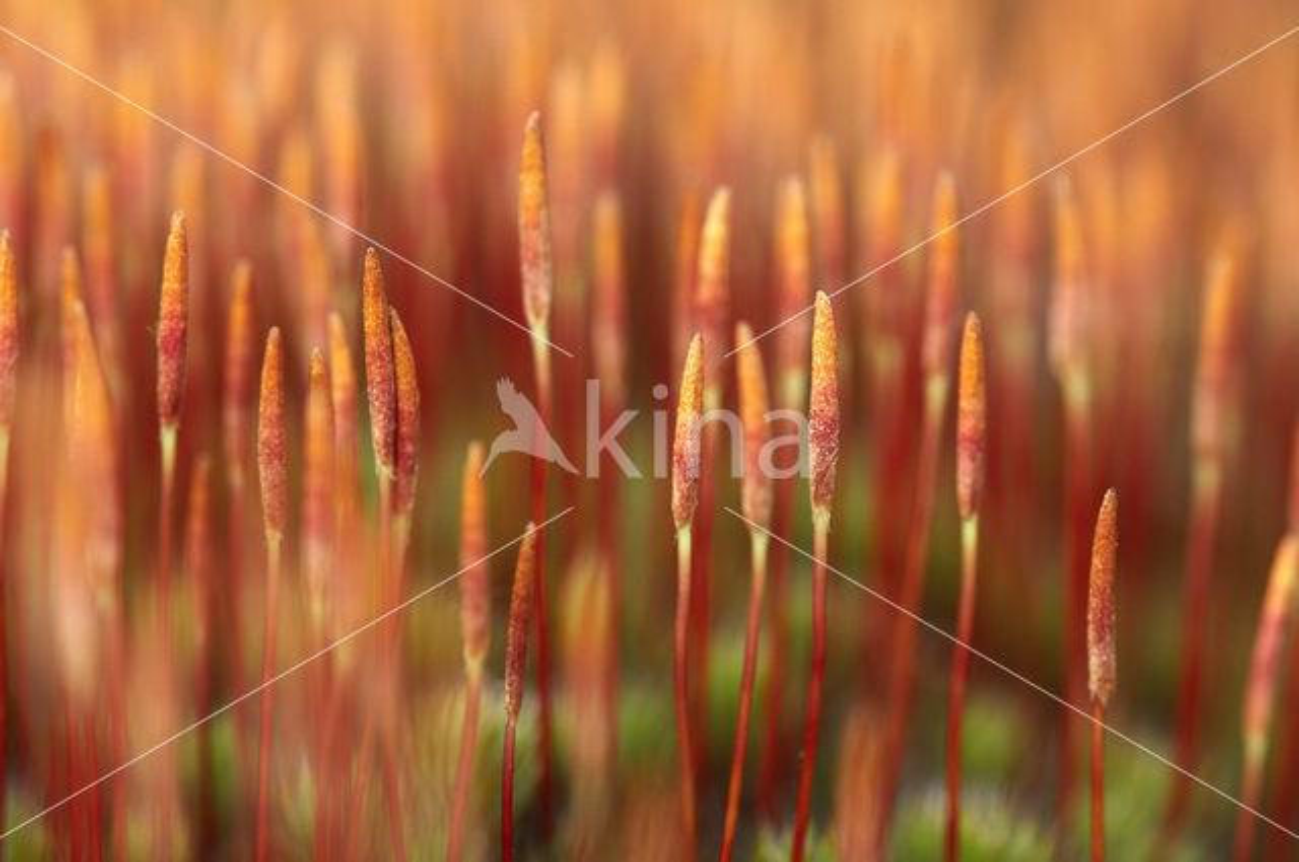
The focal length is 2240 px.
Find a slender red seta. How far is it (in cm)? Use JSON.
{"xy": [536, 325], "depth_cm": 5.4}
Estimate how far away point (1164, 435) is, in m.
0.069
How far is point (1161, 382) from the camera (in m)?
0.069
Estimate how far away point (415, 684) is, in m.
0.058
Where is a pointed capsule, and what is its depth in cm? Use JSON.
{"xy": [317, 481], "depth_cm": 4.9}
